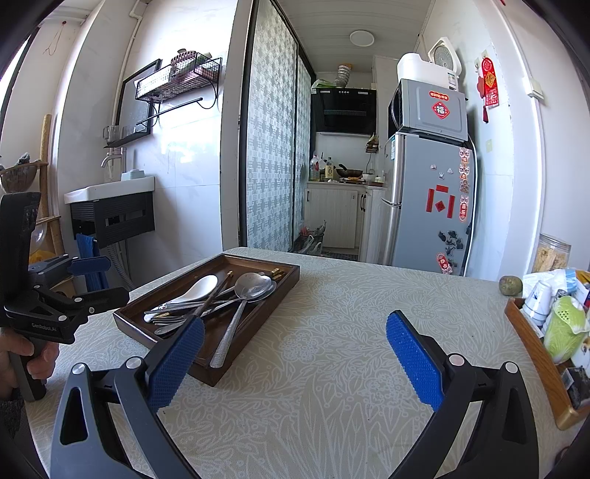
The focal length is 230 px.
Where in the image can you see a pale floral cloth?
(332, 369)

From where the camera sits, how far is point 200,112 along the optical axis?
2.359 feet

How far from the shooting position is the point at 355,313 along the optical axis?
12.76 inches

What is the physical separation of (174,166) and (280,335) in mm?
865

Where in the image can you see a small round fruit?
[511, 286]

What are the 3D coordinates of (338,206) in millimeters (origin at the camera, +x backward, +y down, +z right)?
(-2220, -422, 441)

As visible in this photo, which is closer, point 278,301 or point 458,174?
point 278,301

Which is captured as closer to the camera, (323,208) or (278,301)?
(278,301)

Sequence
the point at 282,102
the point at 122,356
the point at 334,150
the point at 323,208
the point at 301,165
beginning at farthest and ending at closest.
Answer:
the point at 334,150 > the point at 323,208 > the point at 301,165 > the point at 282,102 > the point at 122,356

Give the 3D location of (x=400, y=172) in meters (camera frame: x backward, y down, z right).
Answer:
(-0.826, -0.314, 0.437)

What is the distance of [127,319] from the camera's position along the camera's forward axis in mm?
220

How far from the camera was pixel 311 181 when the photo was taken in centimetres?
221.8

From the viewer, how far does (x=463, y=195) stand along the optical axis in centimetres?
76.0

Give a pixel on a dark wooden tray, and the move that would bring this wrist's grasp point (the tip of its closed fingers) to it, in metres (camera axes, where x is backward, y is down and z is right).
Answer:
(258, 317), offset (-0.149, 0.051, -0.047)

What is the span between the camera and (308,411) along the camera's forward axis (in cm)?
16.4

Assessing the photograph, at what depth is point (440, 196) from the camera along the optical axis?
79.8 cm

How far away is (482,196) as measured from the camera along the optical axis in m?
0.728

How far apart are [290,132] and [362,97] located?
1.118m

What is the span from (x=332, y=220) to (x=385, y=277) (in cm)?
186.8

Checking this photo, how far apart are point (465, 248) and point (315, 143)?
2.206 meters

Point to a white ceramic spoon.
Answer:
[199,287]
